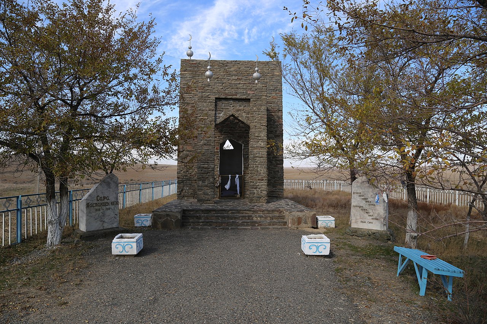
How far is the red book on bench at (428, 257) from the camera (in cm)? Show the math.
Endpoints: (420, 256), (436, 258)
Real size ≈ 28.8 cm
Size in the image = √((436 - 420)² + (258 - 256)²) = 16 px
Focal length ≈ 300 px
Distance = focal length × real size / size in the image = 300 × 28.8 / 16 = 540.0 cm
